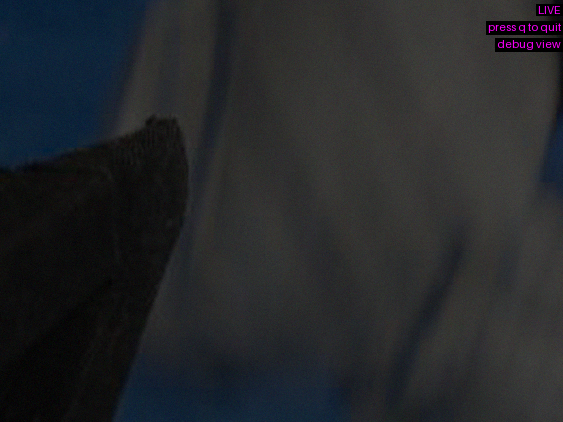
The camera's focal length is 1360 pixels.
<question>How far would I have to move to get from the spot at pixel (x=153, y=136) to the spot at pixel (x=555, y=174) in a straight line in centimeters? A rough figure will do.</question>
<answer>49</answer>
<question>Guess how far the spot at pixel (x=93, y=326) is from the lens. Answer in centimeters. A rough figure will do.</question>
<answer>14</answer>
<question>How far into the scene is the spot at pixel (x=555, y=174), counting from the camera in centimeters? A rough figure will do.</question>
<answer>62</answer>
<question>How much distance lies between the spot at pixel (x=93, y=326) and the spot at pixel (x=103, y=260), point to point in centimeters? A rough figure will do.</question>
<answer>1</answer>
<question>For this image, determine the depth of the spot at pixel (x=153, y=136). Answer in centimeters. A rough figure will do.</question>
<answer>15</answer>
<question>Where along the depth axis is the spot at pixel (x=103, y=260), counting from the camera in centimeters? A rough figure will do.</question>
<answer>14</answer>
